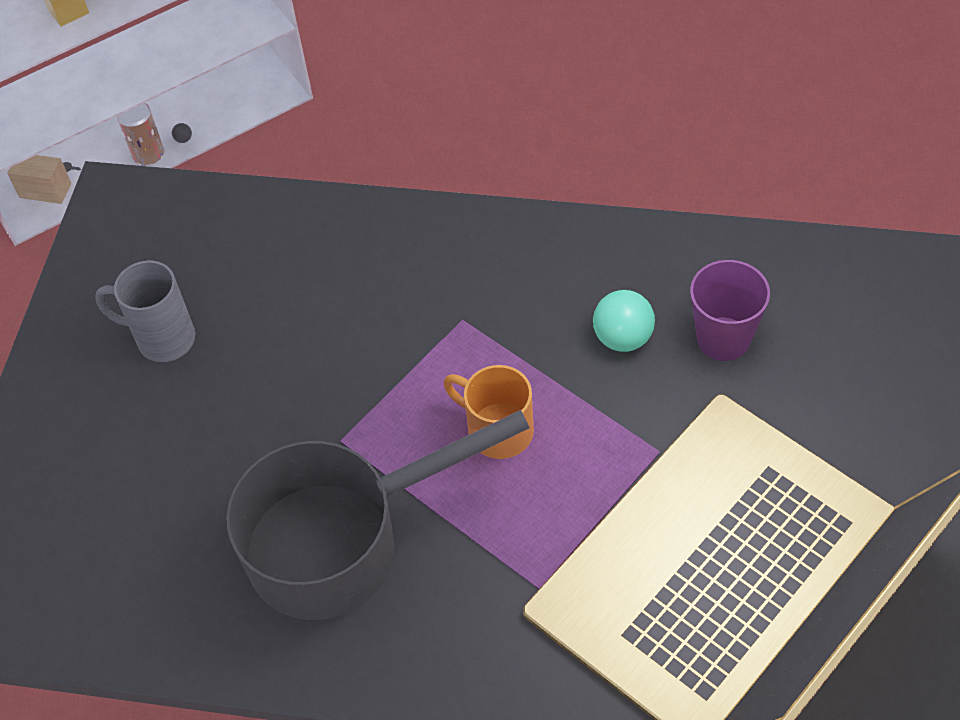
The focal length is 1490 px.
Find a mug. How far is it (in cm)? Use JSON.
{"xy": [158, 322], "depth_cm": 173.3}
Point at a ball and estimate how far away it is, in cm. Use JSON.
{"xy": [623, 320], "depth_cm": 171.3}
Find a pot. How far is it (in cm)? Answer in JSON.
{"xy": [329, 520], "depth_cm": 166.2}
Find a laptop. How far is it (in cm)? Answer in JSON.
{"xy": [734, 573], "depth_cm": 158.9}
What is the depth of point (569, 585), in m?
1.593
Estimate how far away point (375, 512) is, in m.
1.664
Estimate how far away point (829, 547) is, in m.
1.599
